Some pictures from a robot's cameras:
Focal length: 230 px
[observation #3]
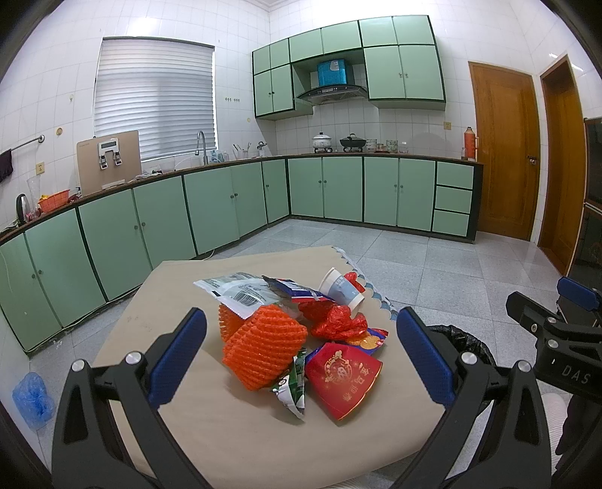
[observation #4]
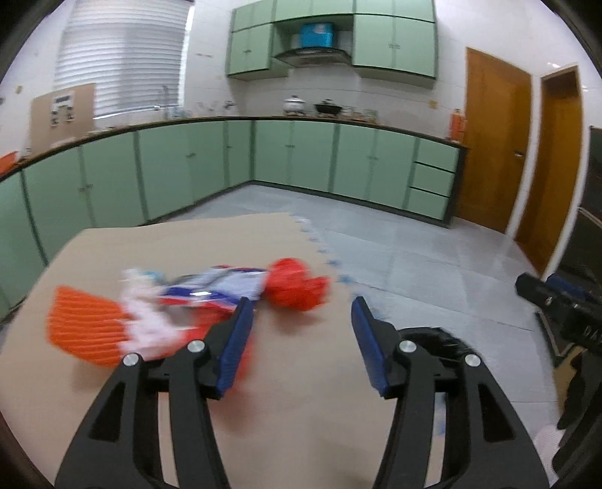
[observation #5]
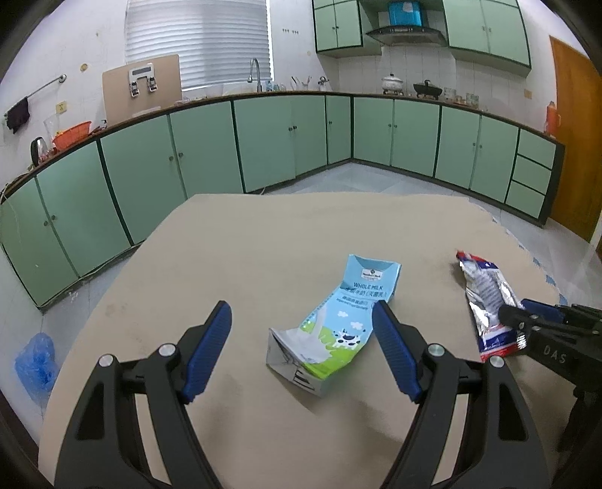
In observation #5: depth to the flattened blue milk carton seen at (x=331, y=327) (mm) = 157
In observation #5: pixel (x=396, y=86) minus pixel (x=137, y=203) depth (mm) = 724
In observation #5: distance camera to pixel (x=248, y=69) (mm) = 1648
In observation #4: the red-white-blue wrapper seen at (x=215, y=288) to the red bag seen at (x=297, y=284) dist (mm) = 79
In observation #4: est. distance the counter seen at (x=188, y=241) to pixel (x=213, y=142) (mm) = 1829
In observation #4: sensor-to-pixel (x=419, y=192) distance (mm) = 1832
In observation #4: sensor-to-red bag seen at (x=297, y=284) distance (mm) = 225
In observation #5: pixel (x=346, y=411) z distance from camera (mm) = 118
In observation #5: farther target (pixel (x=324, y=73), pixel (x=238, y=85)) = pixel (x=324, y=73)
